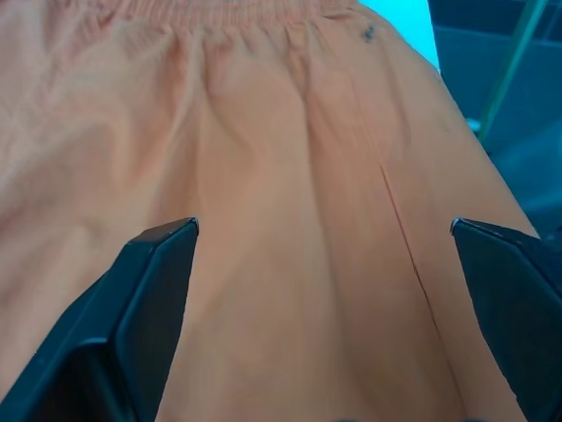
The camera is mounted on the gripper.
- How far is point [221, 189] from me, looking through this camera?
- 18.1cm
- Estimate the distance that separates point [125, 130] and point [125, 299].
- 15.0cm
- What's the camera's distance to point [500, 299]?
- 8.3cm
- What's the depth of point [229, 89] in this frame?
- 20.8cm
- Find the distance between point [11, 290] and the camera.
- 16.0cm
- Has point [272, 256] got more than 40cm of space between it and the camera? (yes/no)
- no
